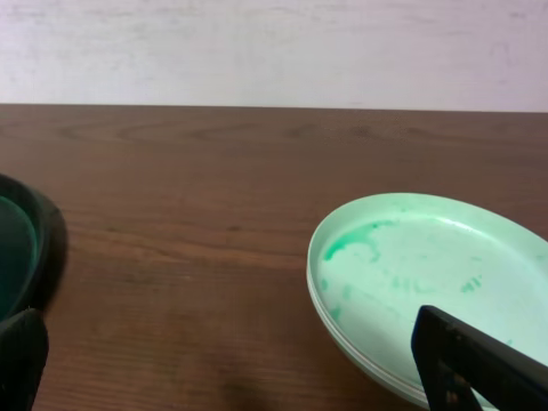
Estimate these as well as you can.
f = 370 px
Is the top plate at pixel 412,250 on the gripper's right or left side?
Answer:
right
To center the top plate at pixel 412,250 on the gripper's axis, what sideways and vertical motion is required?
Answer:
right: 153 mm / down: 87 mm
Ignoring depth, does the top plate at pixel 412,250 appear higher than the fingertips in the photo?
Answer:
yes
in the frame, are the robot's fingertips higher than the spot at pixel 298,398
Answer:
yes
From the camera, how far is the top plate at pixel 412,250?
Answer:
299 mm
